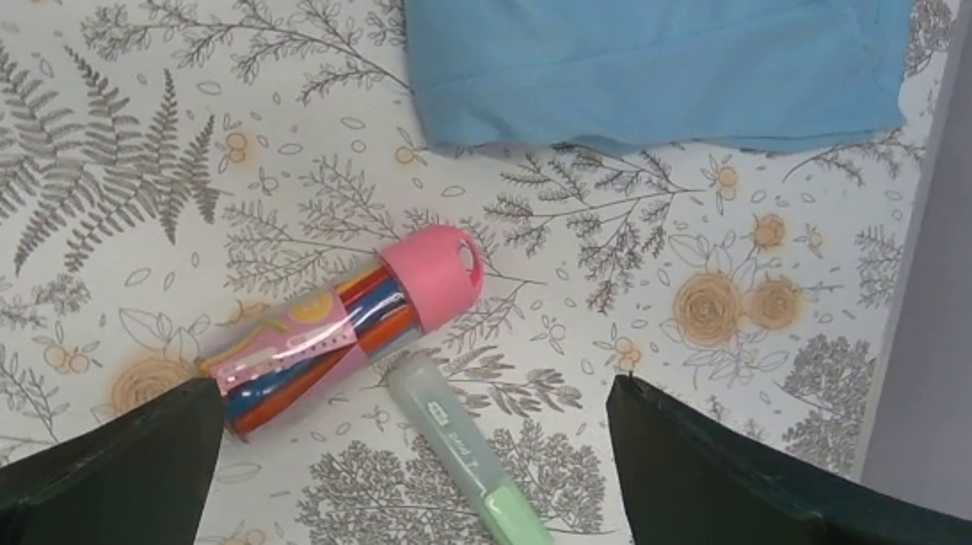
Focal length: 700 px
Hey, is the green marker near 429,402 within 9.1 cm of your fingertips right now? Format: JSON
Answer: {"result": false}
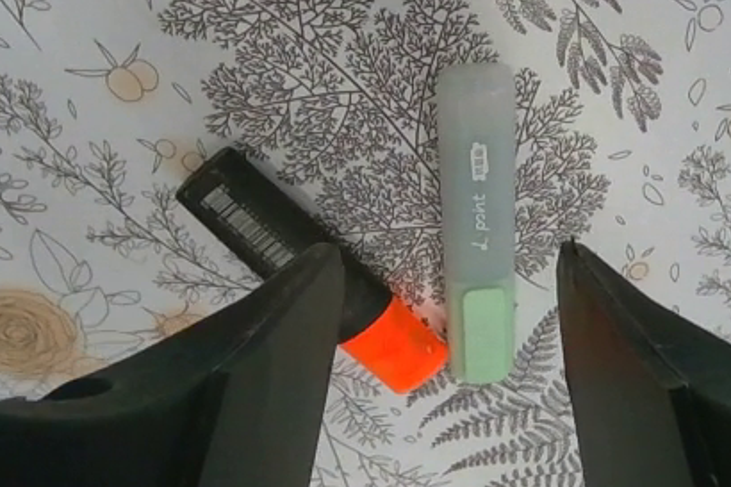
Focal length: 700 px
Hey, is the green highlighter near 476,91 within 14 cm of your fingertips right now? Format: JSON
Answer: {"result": true}
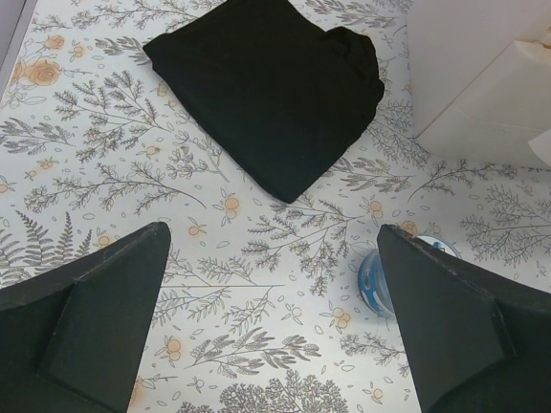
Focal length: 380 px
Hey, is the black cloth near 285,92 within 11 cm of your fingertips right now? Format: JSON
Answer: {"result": false}
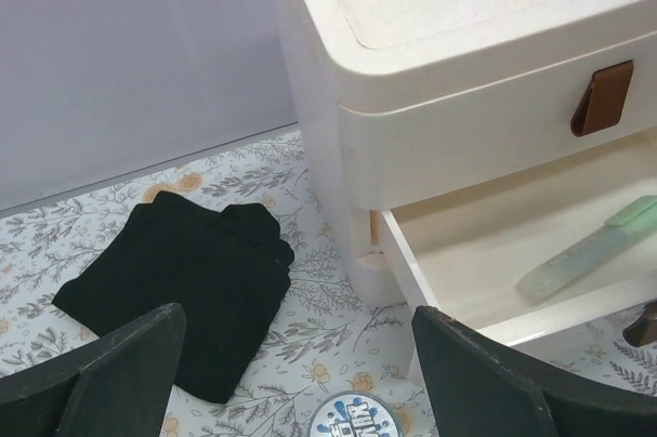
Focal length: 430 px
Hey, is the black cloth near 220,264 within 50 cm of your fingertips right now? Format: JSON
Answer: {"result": true}
